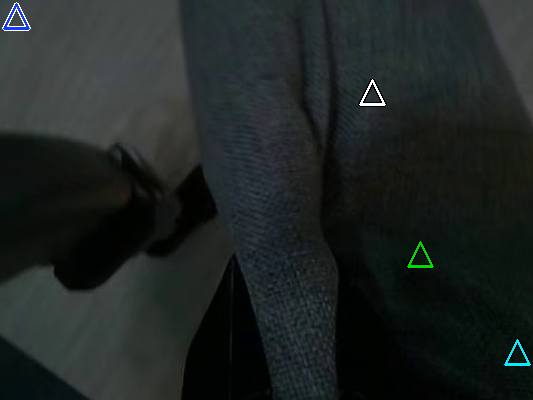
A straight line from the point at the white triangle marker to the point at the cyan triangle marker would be 0.063 meters long.
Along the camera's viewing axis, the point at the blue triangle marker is 0.674 meters out.
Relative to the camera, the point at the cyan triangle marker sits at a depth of 0.087 meters.
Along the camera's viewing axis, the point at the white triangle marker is 0.112 meters out.
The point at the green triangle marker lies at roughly 0.099 meters from the camera.
